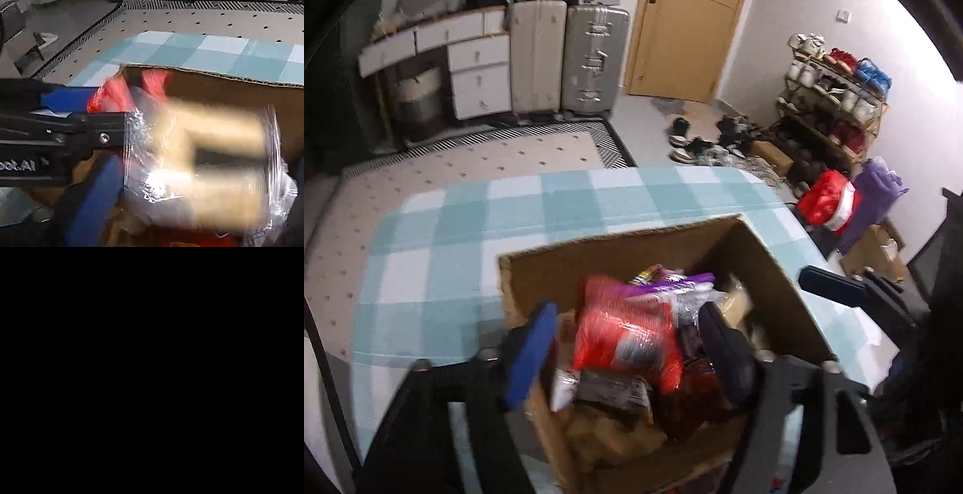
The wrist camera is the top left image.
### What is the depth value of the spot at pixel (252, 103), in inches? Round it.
Roughly 8 inches.

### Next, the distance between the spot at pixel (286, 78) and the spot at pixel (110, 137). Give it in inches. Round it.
Roughly 11 inches.

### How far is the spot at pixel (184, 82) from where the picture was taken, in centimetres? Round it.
Roughly 23 centimetres.

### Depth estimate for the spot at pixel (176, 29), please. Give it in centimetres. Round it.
Roughly 148 centimetres.

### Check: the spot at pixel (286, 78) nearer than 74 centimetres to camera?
Yes.

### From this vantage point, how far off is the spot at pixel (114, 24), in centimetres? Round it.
Roughly 183 centimetres.

